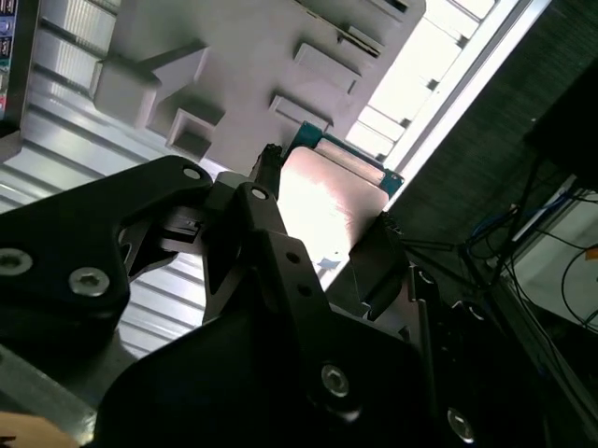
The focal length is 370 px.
Prompt: Of the surface at (238, 357) and the surface at (348, 208), which lies nearer to the camera?
Response: The surface at (238, 357).

Prompt: Say the depth of the cpu at (329, 191).
Response: 140 mm.

Prompt: What distance separates the surface at (568, 214) from the camera?
Response: 1162 mm.

